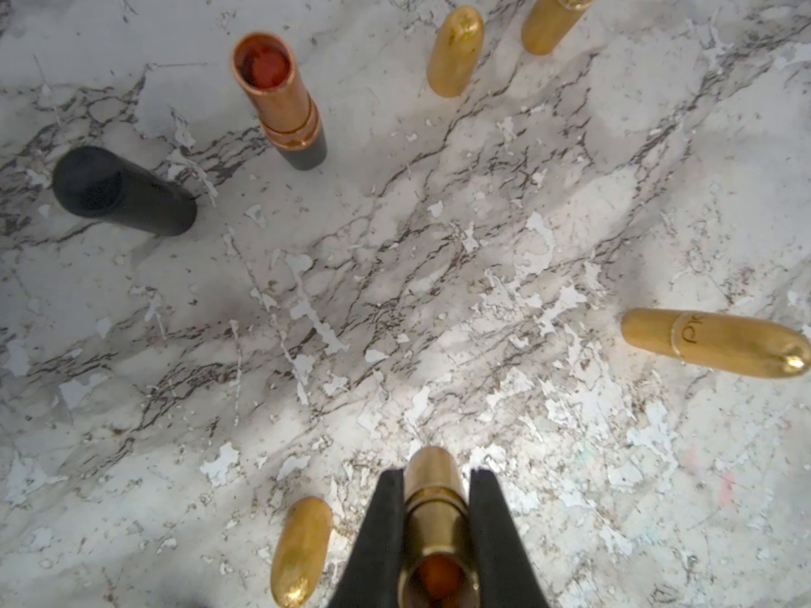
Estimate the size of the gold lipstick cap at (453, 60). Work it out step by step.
Physical span ~ 3.6 cm
Edges: (443, 96), (470, 6)
Apparent span = sqrt((470 - 443)**2 + (96 - 6)**2) = 94 px
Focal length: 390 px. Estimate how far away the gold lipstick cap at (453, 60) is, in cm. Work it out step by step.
Distance = focal length * physical span / apparent span = 390 * 3.6 / 94 = 14.9 cm
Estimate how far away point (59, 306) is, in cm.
15.0
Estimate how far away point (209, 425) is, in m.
0.16
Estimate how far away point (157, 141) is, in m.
0.16
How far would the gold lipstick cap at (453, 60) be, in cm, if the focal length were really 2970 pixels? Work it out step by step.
Distance = focal length * physical span / apparent span = 2970 * 3.6 / 94 = 113.7 cm
